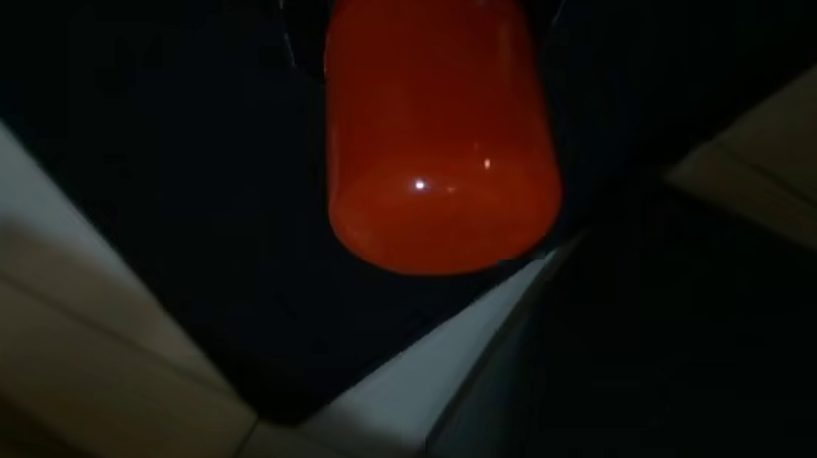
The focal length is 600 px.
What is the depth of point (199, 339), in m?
0.745
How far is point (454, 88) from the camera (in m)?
0.063
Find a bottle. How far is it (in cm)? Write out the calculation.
Position in the image: (445, 176)
Edge pixels: (329, 30), (526, 24)
Apparent span = sqrt((526 - 329)^2 + (30 - 24)^2) = 197 px
True span ≈ 2.2 cm
Distance = focal length * true span / apparent span = 600 * 2.2 / 197 = 6.7 cm
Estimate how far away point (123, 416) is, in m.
0.791
